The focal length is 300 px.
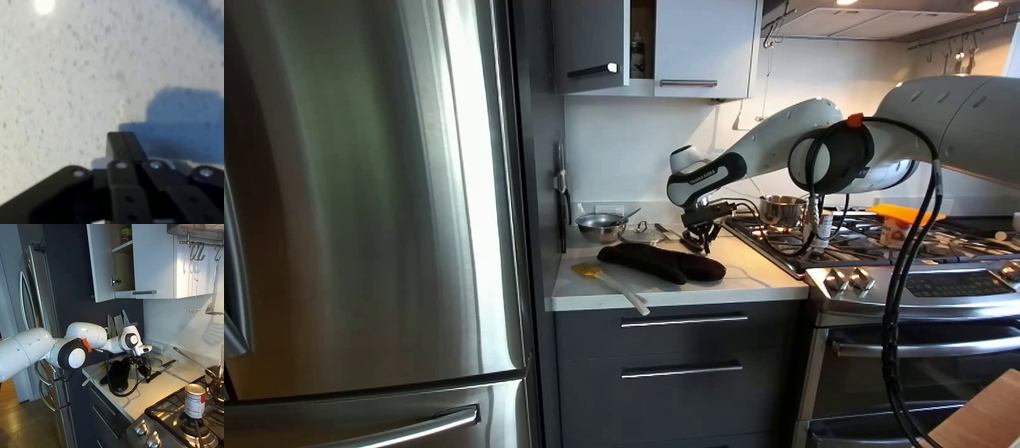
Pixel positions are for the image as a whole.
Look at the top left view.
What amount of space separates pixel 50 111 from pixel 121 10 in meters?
0.07

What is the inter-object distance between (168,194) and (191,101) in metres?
0.07

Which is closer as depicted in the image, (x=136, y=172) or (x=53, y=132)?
(x=136, y=172)

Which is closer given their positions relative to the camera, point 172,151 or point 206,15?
point 206,15

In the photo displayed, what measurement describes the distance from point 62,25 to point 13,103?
5.9 cm

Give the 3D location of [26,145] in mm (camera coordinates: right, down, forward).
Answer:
(-56, 22, 194)

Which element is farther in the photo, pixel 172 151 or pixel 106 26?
pixel 172 151

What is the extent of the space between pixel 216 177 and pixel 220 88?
50 mm

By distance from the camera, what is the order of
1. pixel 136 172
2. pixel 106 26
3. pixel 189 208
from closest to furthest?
pixel 189 208 → pixel 136 172 → pixel 106 26

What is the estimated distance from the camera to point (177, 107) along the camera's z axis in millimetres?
164

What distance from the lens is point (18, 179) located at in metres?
0.21

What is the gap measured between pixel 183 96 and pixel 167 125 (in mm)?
19

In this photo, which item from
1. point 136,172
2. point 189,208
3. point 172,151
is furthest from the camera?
point 172,151

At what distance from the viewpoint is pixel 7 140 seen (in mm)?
195

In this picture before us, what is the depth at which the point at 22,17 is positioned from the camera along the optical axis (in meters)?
0.16

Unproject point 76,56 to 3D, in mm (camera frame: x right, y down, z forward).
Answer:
(-19, -30, 162)

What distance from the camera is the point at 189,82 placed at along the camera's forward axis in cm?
15.8

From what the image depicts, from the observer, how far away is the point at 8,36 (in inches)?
6.43

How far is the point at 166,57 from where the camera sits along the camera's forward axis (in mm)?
154

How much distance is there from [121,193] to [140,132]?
0.07 m

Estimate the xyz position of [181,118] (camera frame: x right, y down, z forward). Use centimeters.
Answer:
(3.6, 0.4, 16.7)

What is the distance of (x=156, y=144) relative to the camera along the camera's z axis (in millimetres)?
176

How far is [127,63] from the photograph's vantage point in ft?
0.52
